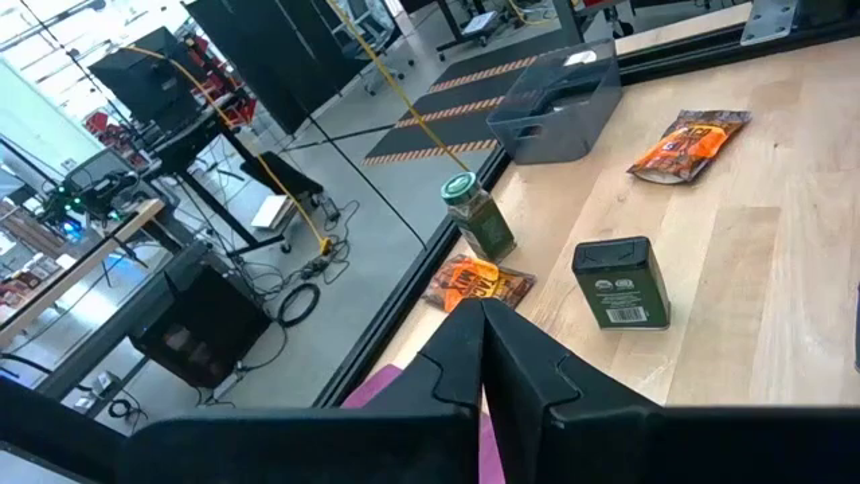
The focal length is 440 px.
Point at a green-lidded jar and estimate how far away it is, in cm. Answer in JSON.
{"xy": [473, 209], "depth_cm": 48.4}
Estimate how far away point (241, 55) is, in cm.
479.1
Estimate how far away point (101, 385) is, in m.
2.474
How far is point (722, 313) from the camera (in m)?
0.346
